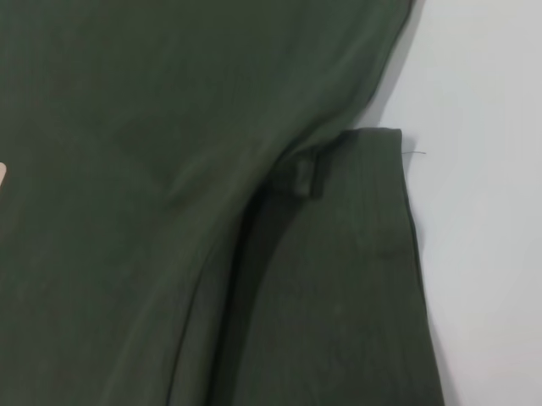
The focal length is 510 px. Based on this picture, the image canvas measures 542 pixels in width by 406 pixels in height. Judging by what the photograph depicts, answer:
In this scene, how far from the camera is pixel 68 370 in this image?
239 mm

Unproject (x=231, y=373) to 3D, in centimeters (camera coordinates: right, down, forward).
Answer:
(-2.0, 7.7, 23.5)

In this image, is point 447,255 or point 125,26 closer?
point 447,255

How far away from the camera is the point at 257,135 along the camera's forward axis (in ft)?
0.89

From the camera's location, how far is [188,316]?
0.23 meters

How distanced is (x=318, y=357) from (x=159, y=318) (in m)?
0.07

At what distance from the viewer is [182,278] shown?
0.786 ft

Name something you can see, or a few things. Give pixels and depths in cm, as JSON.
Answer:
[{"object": "sleeve", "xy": [339, 288], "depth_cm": 24.6}]

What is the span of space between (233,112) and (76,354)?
0.14 metres

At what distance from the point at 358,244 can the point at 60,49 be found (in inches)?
8.21

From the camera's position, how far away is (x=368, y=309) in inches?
9.48

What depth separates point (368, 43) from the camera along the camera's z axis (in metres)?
0.29

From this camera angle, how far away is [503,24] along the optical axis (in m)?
0.29

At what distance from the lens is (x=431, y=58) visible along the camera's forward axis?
0.946 ft

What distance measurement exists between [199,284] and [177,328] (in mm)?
22

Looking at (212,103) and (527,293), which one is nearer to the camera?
(527,293)

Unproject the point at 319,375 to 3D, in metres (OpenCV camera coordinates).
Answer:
(0.020, 0.077, 0.232)
